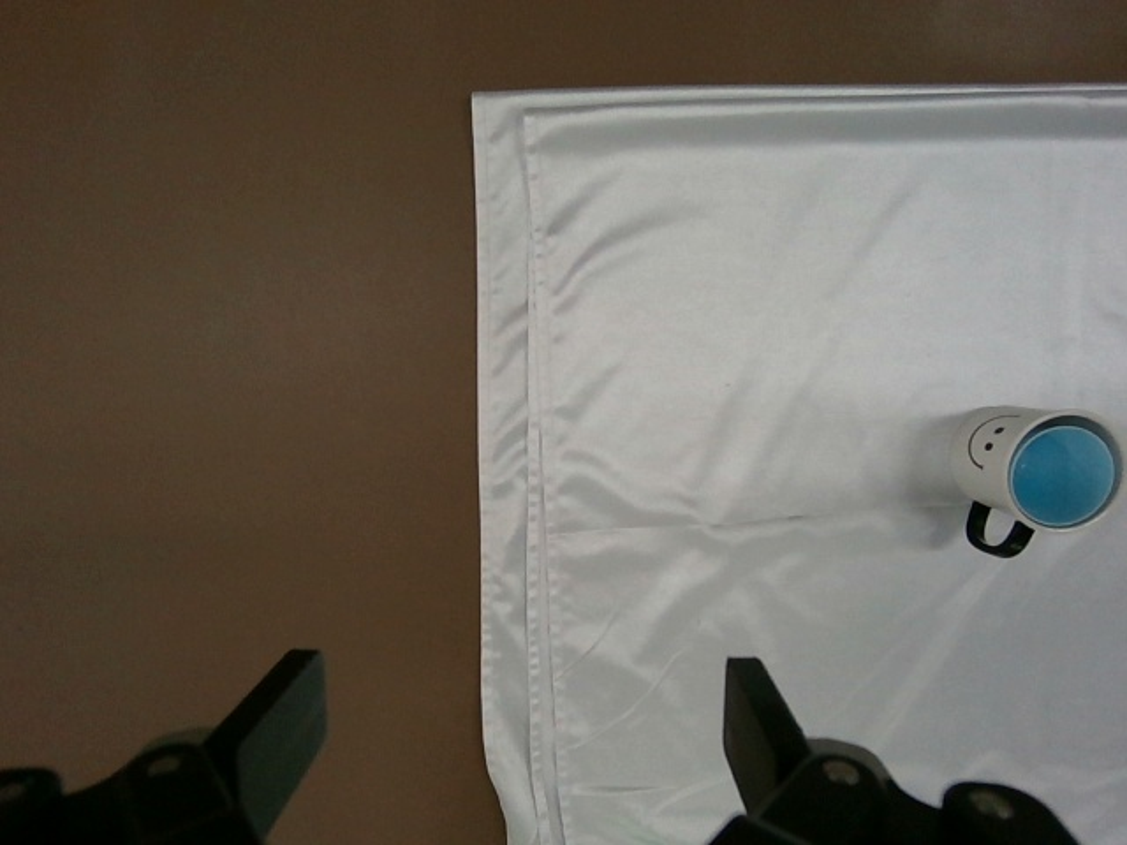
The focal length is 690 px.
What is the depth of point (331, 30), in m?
0.555
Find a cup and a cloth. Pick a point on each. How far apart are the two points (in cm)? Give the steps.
Cup: at (1046, 467), depth ≈ 51.0 cm
Cloth: at (752, 294), depth ≈ 57.6 cm
Gap across the image ≈ 25.0 cm
Depth gap = 57.6 − 51.0 = 6.6 cm
Straight-line distance = √(gap across the image² + depth gap²) = √(25.0² + 6.6²) = 25.9 cm
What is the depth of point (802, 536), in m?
0.600
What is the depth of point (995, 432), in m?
0.530
